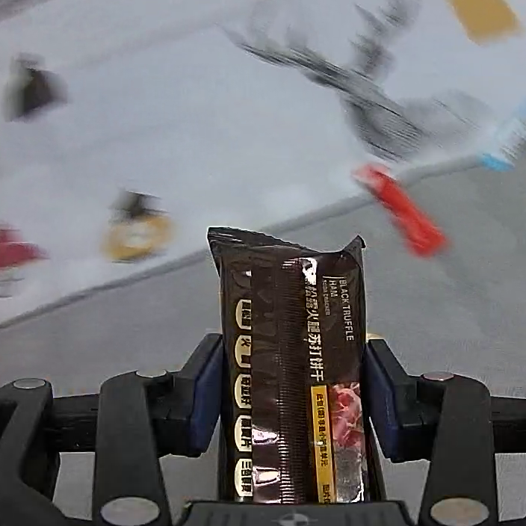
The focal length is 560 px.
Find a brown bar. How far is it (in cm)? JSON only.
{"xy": [290, 367], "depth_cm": 12.4}
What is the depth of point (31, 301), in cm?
43.9
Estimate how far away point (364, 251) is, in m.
0.40
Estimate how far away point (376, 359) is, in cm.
12.0
